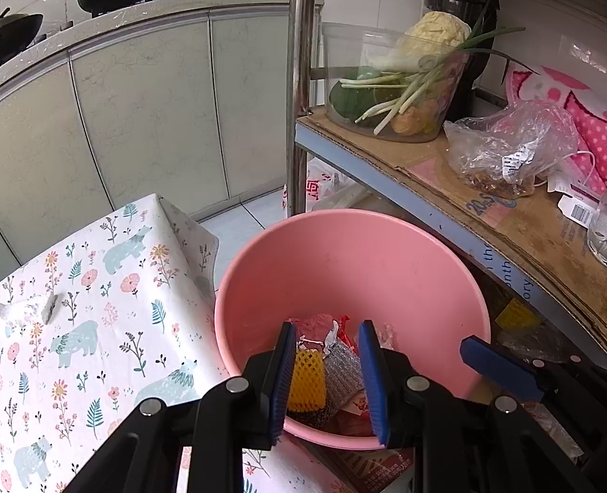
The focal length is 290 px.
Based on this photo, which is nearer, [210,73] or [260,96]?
[210,73]

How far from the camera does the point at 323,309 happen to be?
1.219ft

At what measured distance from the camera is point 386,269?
1.065 ft

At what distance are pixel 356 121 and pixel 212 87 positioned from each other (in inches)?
23.32

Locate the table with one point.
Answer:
(70,338)

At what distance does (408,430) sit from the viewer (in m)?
0.062

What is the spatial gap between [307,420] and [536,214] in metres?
0.345

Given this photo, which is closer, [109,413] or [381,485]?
[109,413]

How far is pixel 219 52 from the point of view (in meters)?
0.681

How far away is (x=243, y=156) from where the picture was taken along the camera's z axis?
96.6 cm

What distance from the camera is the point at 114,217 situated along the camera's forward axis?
29.7 cm

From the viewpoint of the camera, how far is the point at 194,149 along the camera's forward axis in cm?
83.7

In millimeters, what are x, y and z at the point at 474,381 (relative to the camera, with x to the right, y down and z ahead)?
(118, 94, 163)

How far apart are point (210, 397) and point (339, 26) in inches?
15.85

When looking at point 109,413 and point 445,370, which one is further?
point 445,370

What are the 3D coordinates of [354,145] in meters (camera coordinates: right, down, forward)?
(0.064, -0.133, 0.365)

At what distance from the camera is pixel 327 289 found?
0.358 meters

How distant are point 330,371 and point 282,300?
0.115 meters
